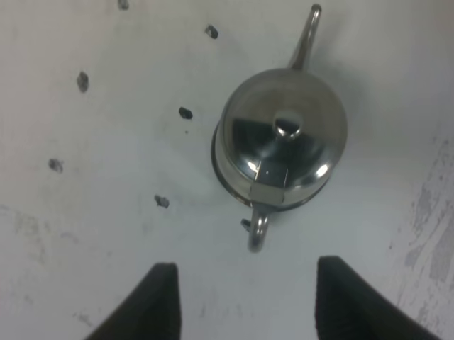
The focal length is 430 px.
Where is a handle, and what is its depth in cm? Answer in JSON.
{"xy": [259, 222], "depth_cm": 26.1}
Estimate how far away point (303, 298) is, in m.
0.327
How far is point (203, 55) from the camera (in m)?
0.350
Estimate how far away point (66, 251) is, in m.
0.333
